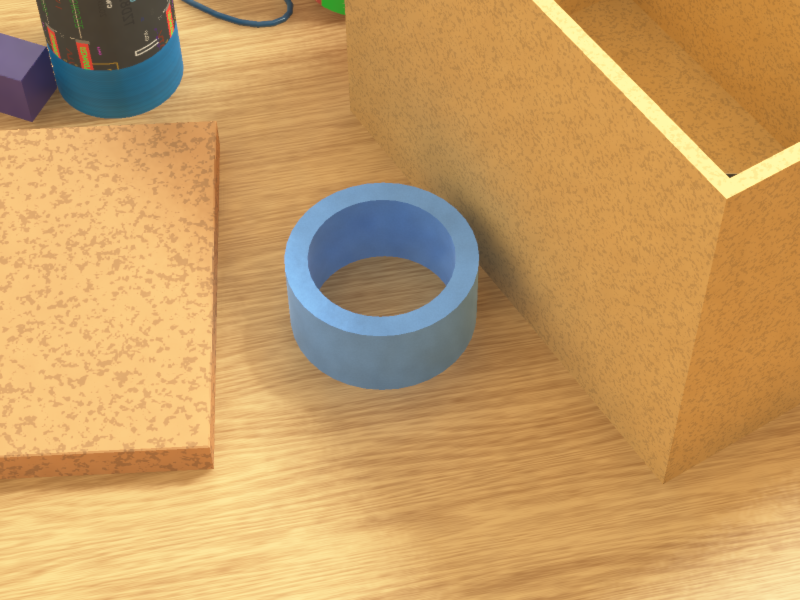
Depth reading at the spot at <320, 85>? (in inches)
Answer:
The depth is 39.6 in.
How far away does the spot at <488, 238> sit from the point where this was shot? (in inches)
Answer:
The camera is 35.2 in from the spot at <488, 238>.
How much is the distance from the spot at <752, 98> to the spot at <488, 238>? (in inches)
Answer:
They're about 7.6 in apart.
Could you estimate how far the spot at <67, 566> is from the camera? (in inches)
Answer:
I'd estimate 32.2 in.
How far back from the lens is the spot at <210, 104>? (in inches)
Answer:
It's about 39.2 in away.
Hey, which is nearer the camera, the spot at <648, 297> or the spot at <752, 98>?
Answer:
The spot at <648, 297> is closer to the camera.
